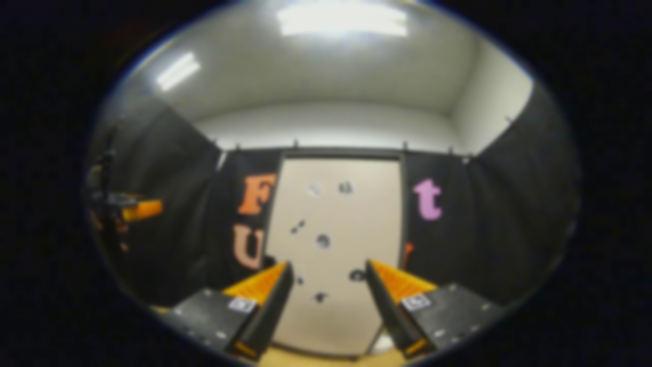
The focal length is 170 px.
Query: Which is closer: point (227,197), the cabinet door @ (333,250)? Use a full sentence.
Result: Between point (227,197) and the cabinet door @ (333,250), the one more in the foreground is the cabinet door @ (333,250).
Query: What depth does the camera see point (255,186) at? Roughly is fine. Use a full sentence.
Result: Seen from the camera, point (255,186) lies at a depth of 42 inches.
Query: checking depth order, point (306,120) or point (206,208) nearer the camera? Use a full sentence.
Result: For point (306,120) versus point (206,208), closer to the camera is point (206,208).
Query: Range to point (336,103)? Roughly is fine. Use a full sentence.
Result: Measured from the camera, point (336,103) is 78 inches away.
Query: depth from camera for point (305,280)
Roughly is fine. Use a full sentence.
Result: From the lens, point (305,280) is about 14 inches away.
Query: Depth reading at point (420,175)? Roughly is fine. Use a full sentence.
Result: In this image, the depth of point (420,175) is roughly 37 inches.
